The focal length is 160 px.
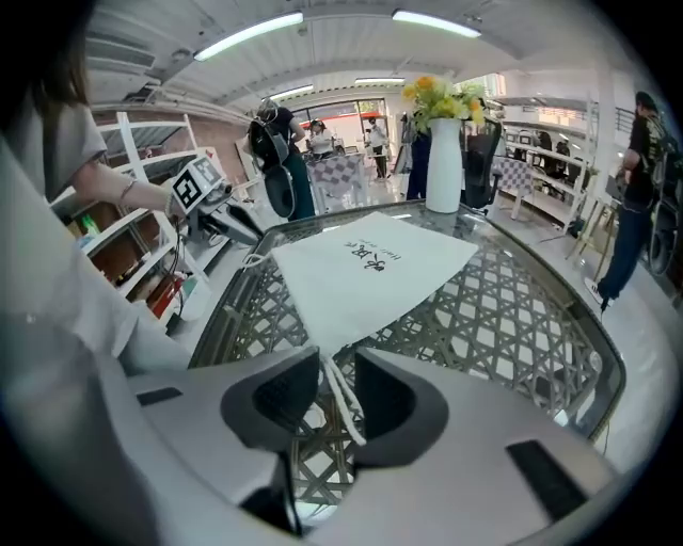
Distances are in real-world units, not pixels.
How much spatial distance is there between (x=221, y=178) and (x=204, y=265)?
1.78 m

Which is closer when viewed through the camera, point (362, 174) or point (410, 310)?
point (410, 310)

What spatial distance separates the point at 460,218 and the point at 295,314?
1.479 feet

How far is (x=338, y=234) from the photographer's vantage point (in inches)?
14.06

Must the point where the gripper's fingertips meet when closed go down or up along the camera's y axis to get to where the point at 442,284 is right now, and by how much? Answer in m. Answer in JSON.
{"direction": "up", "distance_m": 0.030}

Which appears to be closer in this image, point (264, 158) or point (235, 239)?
point (235, 239)

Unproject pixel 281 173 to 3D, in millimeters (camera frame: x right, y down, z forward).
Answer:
(-484, -802, 1195)

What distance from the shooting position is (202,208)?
0.715ft

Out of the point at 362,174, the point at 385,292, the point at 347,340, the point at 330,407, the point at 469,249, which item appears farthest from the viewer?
the point at 362,174

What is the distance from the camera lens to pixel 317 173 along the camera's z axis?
4.723ft

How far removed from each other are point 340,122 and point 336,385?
599.0cm

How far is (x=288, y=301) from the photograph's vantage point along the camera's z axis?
253mm

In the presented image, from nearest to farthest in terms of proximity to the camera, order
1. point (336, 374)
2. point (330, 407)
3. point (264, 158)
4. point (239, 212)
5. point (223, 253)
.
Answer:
point (330, 407)
point (336, 374)
point (239, 212)
point (264, 158)
point (223, 253)

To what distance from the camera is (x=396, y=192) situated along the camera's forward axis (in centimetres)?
280.1

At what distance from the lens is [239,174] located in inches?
132.45

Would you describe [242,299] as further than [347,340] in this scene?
Yes

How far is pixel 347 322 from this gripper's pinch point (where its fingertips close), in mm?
93

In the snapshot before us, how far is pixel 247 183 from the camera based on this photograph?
9.703ft

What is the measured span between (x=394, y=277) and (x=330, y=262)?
0.374 feet

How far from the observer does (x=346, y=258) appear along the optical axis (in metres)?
0.29

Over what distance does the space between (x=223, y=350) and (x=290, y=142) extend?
1526mm

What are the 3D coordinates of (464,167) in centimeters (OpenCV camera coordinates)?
(89.1, -71.5, 85.5)

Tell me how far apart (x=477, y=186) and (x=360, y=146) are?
15.964 ft

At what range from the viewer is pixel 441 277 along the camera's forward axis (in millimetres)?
223

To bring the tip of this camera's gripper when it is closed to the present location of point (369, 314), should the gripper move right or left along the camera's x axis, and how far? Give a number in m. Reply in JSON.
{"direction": "right", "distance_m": 0.047}

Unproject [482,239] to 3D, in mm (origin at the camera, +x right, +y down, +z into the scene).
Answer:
(310, -63, 276)

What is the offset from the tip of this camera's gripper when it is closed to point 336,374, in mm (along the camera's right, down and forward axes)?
(5, 62, 49)
